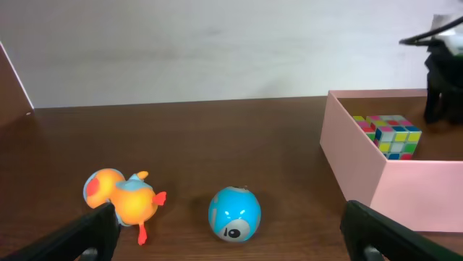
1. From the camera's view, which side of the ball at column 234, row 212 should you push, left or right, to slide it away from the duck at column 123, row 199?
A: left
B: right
A
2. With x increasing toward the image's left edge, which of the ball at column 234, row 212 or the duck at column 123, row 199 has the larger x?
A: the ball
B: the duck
B
